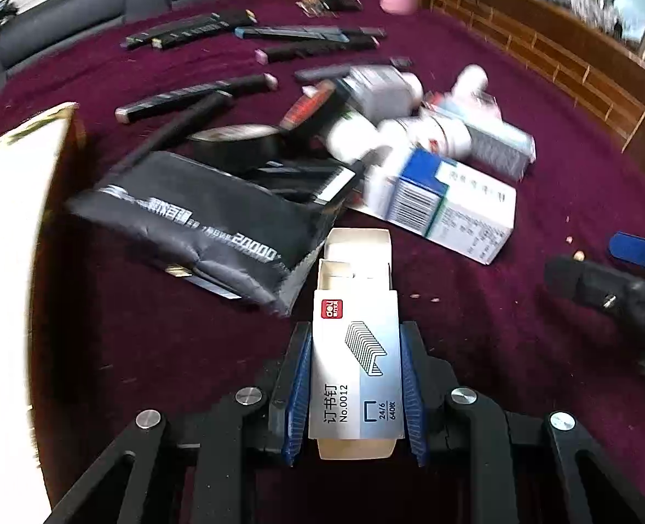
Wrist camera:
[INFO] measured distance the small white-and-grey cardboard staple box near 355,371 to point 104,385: 12cm
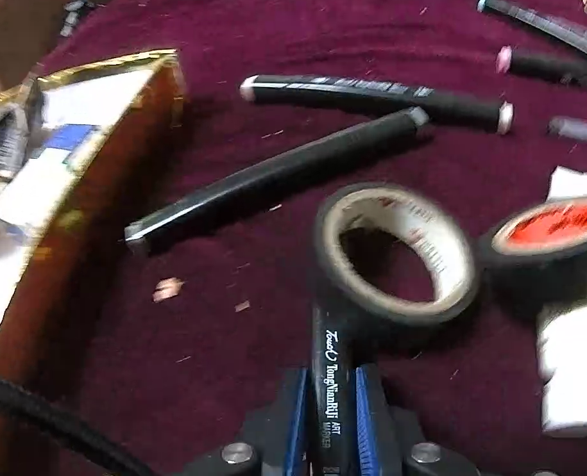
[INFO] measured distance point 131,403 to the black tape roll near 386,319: 10cm
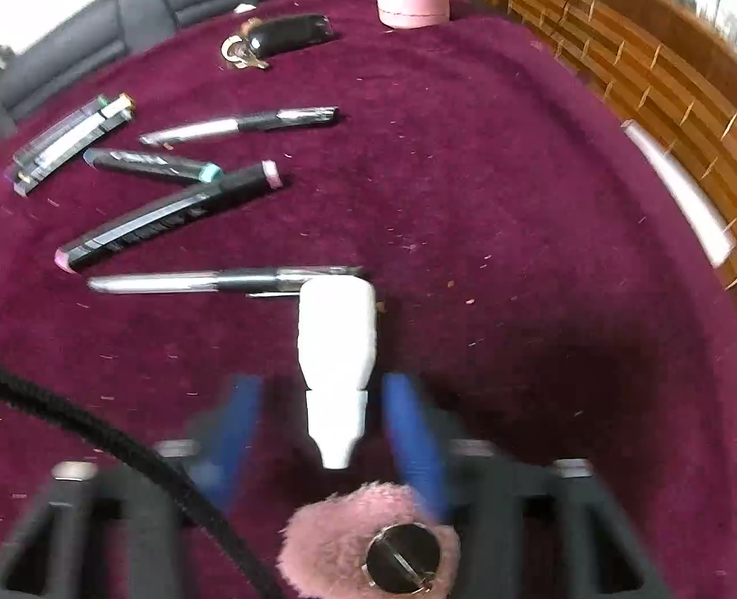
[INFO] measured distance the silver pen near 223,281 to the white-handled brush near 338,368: 7cm
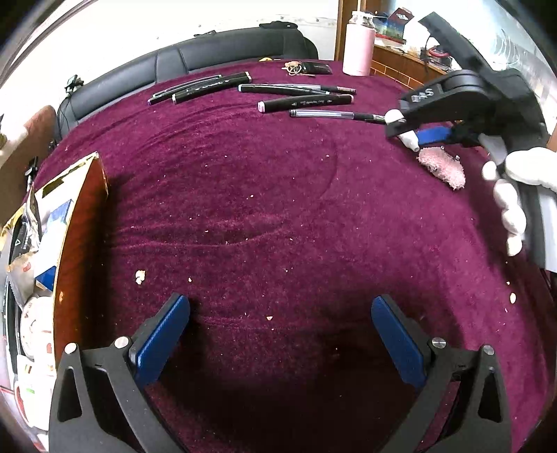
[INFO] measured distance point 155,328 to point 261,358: 5cm
